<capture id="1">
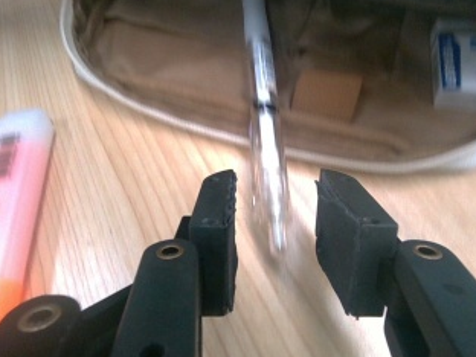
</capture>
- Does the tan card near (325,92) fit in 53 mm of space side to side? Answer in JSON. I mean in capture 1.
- {"value": true}
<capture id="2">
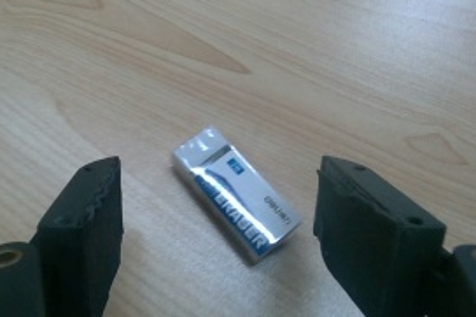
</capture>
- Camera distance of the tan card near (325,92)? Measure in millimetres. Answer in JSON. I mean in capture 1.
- {"value_mm": 143}
